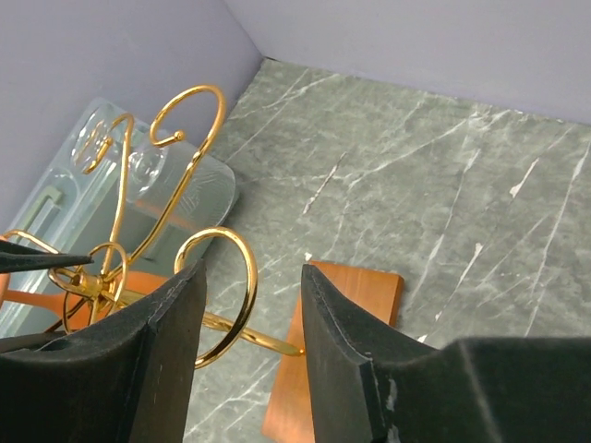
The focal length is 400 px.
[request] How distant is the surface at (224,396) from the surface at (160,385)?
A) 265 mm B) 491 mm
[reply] B)
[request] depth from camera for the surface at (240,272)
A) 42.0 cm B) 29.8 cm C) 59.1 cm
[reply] C)
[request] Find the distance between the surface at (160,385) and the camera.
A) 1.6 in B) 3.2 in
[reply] B)
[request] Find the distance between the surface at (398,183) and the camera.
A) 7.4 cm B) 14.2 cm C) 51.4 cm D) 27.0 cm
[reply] C)
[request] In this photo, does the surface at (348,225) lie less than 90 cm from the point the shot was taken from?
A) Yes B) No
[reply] A)
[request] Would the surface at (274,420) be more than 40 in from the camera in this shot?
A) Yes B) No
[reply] B)
